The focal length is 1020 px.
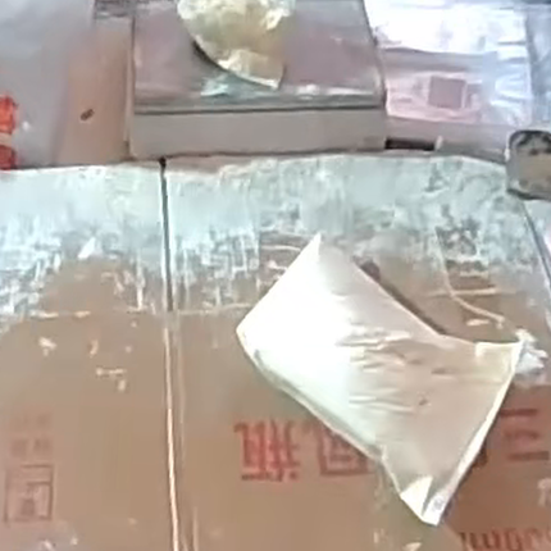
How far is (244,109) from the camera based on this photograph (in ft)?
4.241

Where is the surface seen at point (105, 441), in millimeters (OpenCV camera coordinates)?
(-178, 174, 1063)

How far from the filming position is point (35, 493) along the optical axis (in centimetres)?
102.8

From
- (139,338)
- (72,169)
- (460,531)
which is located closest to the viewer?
(460,531)

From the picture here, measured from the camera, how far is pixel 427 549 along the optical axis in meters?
1.010

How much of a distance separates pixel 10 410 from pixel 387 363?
40.4cm

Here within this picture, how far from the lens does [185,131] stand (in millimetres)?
1294

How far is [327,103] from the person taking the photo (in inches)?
50.62

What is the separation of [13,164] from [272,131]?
0.338m

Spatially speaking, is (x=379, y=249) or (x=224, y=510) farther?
(x=379, y=249)

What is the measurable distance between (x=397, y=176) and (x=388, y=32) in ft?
1.156

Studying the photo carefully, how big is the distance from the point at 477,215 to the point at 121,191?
445mm

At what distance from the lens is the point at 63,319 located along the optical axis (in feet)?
3.812

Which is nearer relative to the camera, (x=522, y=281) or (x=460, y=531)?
(x=460, y=531)

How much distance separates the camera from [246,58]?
50.59 inches

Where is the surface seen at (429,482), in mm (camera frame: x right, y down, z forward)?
(151, 203, 1007)

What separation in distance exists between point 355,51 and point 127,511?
0.662m

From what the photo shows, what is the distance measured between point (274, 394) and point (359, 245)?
23.2 cm

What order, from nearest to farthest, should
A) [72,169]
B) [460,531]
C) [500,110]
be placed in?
[460,531], [72,169], [500,110]

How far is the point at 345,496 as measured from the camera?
41.14 inches

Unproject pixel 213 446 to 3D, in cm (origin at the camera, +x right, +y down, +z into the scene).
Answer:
(-6.6, 18.0, 107.3)

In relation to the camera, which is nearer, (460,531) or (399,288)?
(460,531)

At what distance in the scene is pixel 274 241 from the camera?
1.251 meters
